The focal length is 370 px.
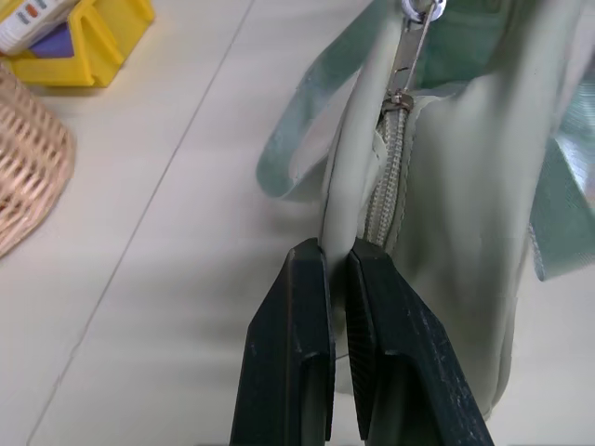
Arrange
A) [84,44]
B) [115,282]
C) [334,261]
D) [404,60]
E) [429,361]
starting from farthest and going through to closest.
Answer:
[84,44] → [115,282] → [404,60] → [334,261] → [429,361]

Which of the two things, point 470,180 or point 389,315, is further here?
point 470,180

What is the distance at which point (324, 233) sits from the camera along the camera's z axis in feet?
0.274

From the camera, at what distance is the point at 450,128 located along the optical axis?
9.2 cm

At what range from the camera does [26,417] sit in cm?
23.2

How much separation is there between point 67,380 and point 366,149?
25.6 centimetres

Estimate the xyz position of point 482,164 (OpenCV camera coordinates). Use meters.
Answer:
(0.046, -0.015, 0.090)

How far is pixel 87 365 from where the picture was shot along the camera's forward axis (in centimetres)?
24.1

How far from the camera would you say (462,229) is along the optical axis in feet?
0.297

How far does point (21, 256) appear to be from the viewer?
0.303 meters

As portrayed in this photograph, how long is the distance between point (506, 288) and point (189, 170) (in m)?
0.275

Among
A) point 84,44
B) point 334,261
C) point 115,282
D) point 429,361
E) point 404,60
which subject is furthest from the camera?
point 84,44

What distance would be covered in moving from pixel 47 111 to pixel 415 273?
0.371m

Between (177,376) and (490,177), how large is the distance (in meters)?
0.210

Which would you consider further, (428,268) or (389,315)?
(428,268)

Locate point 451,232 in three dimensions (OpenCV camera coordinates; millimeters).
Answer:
(39, 2, 92)

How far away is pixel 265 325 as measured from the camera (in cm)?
6.6

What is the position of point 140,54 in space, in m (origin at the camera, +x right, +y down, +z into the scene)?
(-0.182, -0.200, 0.427)

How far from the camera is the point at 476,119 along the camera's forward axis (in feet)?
0.302

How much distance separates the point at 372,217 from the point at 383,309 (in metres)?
0.038

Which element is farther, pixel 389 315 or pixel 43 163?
pixel 43 163

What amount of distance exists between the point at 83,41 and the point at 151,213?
0.206m

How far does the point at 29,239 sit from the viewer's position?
1.022ft
